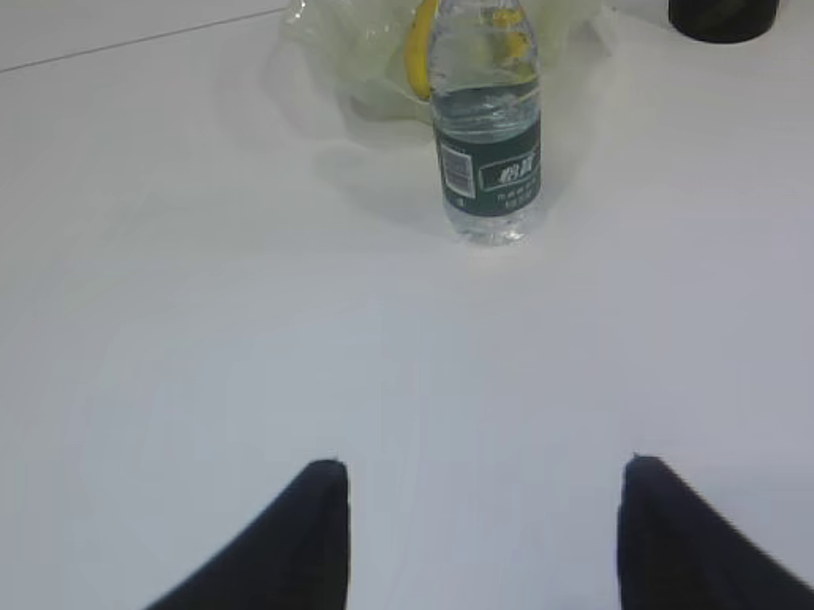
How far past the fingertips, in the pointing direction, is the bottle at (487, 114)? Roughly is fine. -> It's 31 centimetres.
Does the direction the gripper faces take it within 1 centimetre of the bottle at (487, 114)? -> nope
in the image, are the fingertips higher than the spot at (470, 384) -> Nope.
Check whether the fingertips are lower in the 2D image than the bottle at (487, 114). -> Yep.
